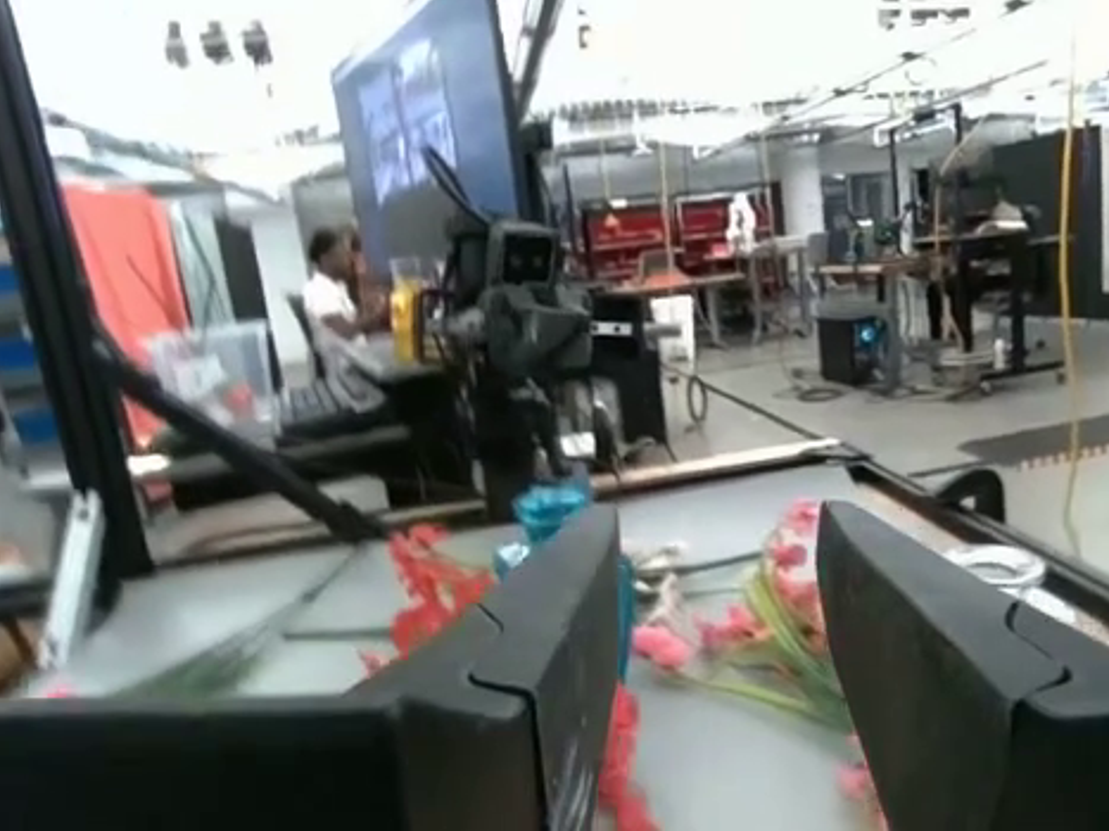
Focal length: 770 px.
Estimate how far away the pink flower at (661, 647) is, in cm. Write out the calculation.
Physical size ≈ 3.9 cm
Opposite edges: (634, 630), (686, 663)
Size in pixels = sqrt((686 - 634)^2 + (663 - 630)^2) = 62 px
Depth = focal length * physical size / size in pixels = 770 * 3.9 / 62 = 48.4 cm
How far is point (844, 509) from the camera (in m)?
0.100
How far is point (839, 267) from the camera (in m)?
5.677
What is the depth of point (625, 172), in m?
5.463
